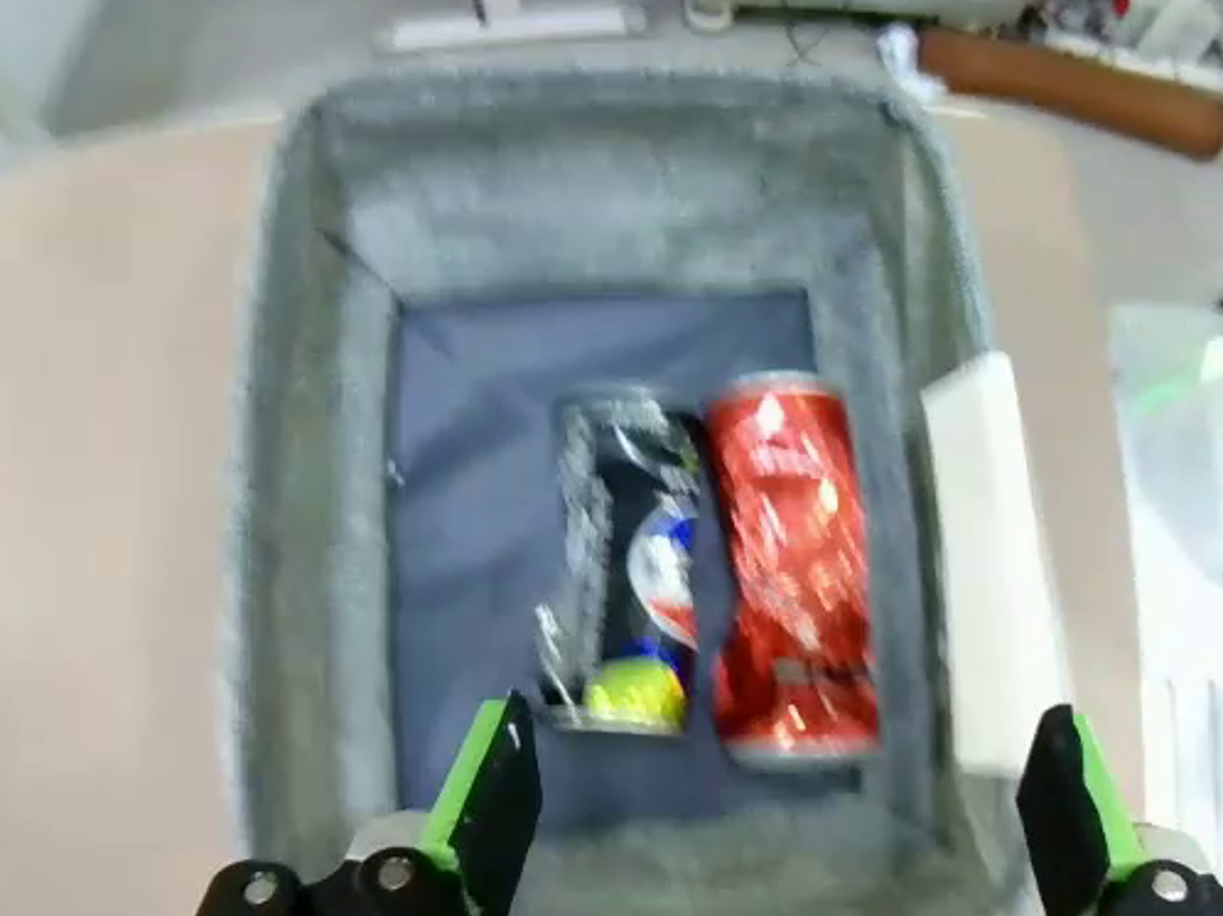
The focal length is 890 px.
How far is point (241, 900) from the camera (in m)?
0.086
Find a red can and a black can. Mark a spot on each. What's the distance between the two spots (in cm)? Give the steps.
Red can: pixel (794, 671), depth ≈ 27.5 cm
Black can: pixel (617, 632), depth ≈ 27.5 cm
Offset in the image plane ≈ 5.7 cm
Depth offset = 27.5 - 27.5 = 0.0 cm
Total distance = √(offset in the image plane² + depth offset²) = √(5.7² + 0.0²) = 5.7 cm
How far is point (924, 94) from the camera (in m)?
1.380
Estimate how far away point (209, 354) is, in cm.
33.3
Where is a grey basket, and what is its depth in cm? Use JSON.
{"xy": [421, 185], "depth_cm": 30.0}
